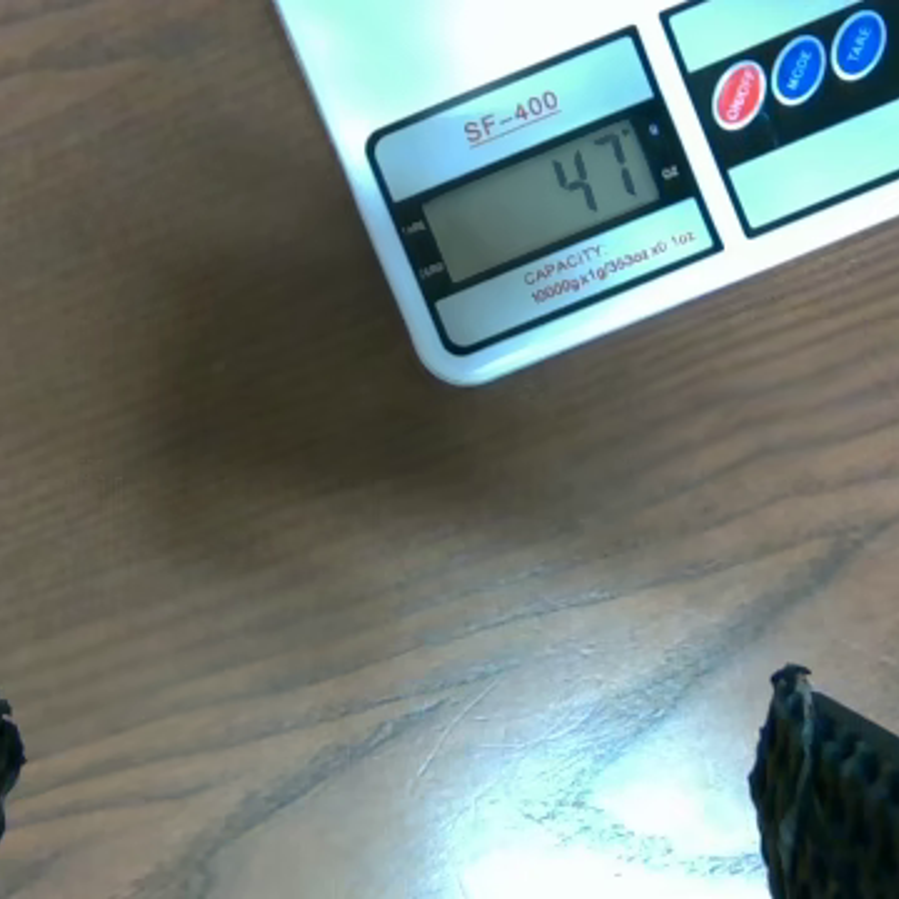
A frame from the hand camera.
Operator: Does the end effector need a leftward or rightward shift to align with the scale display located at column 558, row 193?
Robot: Right
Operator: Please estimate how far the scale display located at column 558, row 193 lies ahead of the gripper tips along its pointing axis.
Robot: 121 mm
